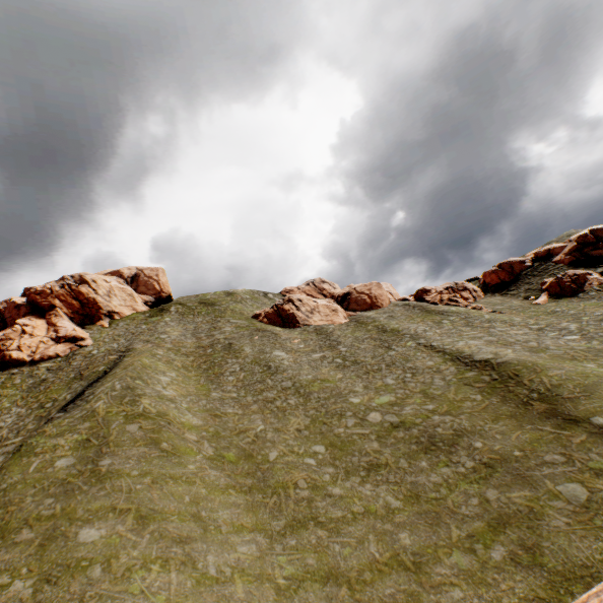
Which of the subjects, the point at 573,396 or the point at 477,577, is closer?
the point at 477,577

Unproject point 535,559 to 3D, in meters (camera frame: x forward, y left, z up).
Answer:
(14.19, -10.29, -11.40)

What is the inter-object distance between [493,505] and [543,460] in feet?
15.0

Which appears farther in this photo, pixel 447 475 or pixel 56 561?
pixel 447 475

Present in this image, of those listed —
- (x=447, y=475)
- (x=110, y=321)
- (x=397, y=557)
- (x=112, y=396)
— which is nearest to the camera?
(x=397, y=557)

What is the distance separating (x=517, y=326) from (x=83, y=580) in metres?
45.9

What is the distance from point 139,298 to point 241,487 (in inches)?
2252

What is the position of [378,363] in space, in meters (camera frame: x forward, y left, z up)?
(36.82, -8.68, -7.17)

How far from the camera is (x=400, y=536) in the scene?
54.2 feet

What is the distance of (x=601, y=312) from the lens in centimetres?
3949

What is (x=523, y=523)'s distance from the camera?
1587 centimetres

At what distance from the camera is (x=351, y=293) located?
62.6 meters

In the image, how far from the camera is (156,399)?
1141 inches

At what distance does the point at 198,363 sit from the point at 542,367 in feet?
121

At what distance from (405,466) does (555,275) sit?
50.1 metres

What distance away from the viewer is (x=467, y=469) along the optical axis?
19.9 m

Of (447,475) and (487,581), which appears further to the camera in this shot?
(447,475)

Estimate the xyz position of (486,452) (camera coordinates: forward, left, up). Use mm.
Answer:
(20758, -11868, -9715)

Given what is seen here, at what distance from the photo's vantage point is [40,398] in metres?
39.2

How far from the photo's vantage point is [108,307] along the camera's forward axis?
62106mm

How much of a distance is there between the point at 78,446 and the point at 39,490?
155 inches

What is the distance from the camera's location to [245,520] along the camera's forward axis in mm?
17986

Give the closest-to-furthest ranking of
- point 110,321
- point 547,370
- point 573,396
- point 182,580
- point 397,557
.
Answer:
point 182,580 → point 397,557 → point 573,396 → point 547,370 → point 110,321
